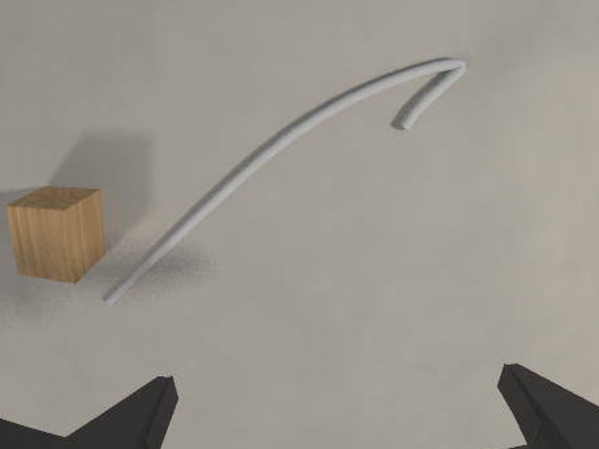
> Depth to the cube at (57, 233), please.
About 15.7 cm.
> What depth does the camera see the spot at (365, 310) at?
About 21.5 cm.
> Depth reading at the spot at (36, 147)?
About 18.0 cm.
